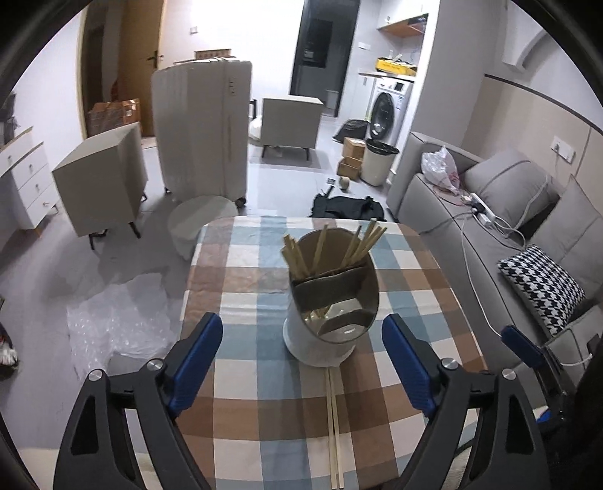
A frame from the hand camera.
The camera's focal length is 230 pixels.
I'd like to know which is nearer the camera: the checked tablecloth at (x=240, y=407) or the point at (x=273, y=213). Reply in plain English.
Answer:
In this photo, of the checked tablecloth at (x=240, y=407) and the point at (x=273, y=213), the one closer to the camera is the checked tablecloth at (x=240, y=407).
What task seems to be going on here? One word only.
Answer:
Tidying
Quick one: depth of the point at (x=148, y=136)? Reply in plain English.
Answer:
Relative to the camera, the point at (x=148, y=136) sits at a depth of 1975 millimetres.
So how far away from us is the white utensil holder at (x=320, y=346) in this picture? Reply in plain English.
Answer:
The white utensil holder at (x=320, y=346) appears at a camera distance of 267 millimetres.
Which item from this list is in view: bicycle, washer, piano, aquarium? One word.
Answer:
Washer
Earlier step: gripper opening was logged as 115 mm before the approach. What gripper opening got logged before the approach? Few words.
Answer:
115 mm
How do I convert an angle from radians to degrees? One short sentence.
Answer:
Multiply the radians by 180 and divide by pi.
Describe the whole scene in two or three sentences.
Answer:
A table with a checked cloth stands in a cluttered living space, with a grey sofa on the right and a tall pale suitcase behind it. A white holder full of thin sticks sits on the table, with a couple more sticks lying in front of it. Black gripper fingers with blue pads come in from the bottom.
